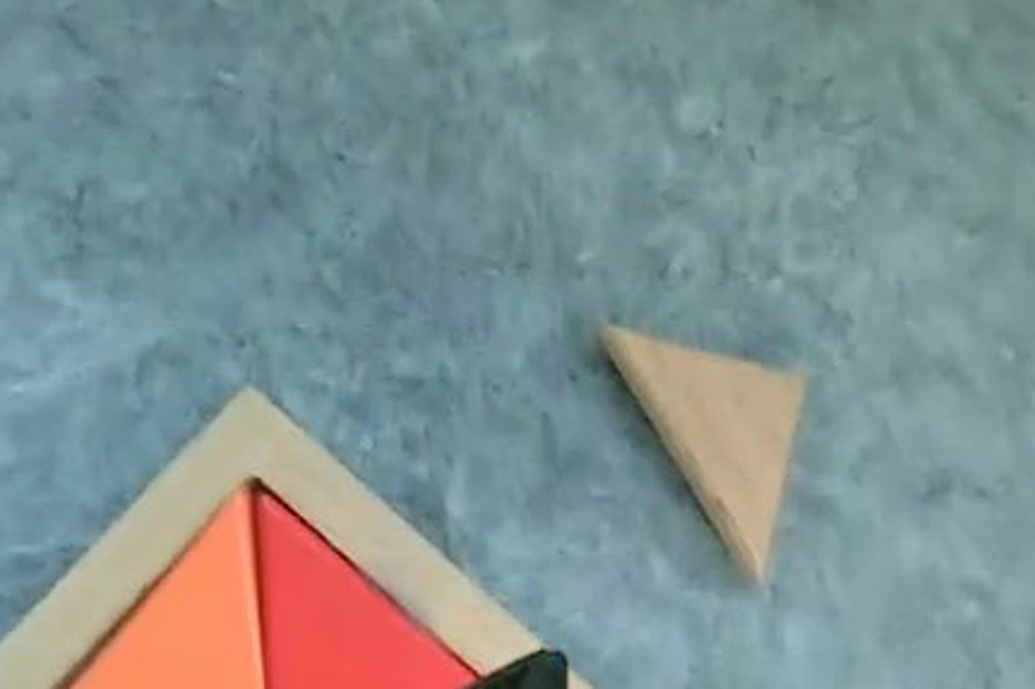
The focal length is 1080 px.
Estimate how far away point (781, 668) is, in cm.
17.8
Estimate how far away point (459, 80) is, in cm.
18.5
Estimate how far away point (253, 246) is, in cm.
17.8
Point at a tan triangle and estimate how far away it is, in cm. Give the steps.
Location: (721, 411)
Edges: (674, 457), (801, 380)
Size in the image = √((801 - 674)² + (457 - 380)²) = 149 px
Physical size ≈ 2.5 cm
Distance from the camera = focal length · physical size / size in the image = 1080 · 2.5 / 149 = 18.1 cm
